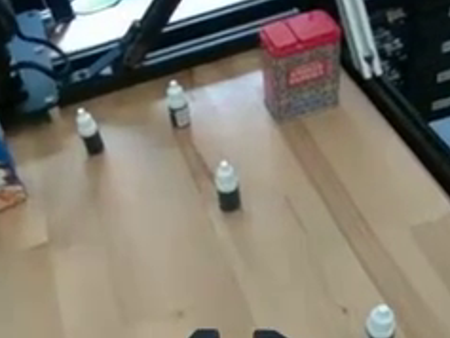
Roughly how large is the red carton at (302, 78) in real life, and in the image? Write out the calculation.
Physical span ≈ 9.0 cm
Edges: (299, 15), (305, 113)
Apparent span = √((305 − 299)² + (113 − 15)²) = 98 px
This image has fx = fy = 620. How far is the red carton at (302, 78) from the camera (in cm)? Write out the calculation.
Depth = focal length × physical span / apparent span = 620 × 9.0 / 98 = 56.9 cm
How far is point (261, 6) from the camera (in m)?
0.701
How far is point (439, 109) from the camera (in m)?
0.795
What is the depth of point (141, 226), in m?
0.540
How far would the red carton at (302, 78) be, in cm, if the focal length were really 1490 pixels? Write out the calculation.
Depth = focal length × physical span / apparent span = 1490 × 9.0 / 98 = 136.8 cm
